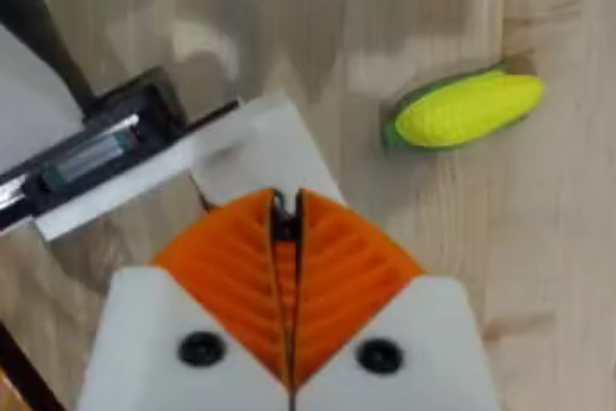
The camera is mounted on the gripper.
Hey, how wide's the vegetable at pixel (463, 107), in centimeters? 3.6cm
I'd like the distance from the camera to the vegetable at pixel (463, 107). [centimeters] 35.2cm
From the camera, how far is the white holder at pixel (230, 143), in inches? 7.9in
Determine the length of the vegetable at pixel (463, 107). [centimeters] 9.0cm
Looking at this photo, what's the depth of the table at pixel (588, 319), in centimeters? 41.7cm
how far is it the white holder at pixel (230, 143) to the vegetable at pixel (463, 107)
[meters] 0.193m
